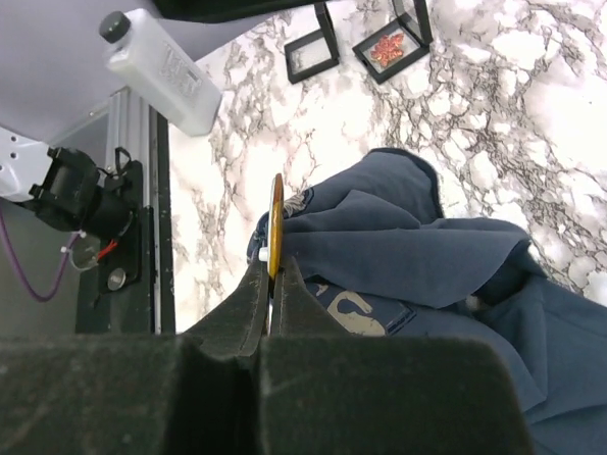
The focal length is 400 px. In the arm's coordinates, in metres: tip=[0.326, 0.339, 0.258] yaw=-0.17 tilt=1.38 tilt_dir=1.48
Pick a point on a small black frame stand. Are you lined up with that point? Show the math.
Small black frame stand: at (402, 42)
Where the gripper would land if lowered straight down: (401, 354)
Error right in the image ≈ 0.054 m
Error up in the image ≈ 0.347 m
Image right, in the arm's axes = (cos(yaw), sin(yaw)) = (cos(-0.17), sin(-0.17)) = (0.986, -0.169)
Image up, in the arm's axes = (-sin(yaw), cos(yaw)) = (0.169, 0.986)
Move = error right * image right + error up * image up = 0.054 * (0.986, -0.169) + 0.347 * (0.169, 0.986) = (0.112, 0.333) m
Goal = tip + move = (0.326, 0.339) + (0.112, 0.333) = (0.438, 0.672) m
Length of the move = sqrt(0.112^2 + 0.333^2) = 0.351 m
Lined up (within 0.02 m)? 0.351 >= 0.02, so no
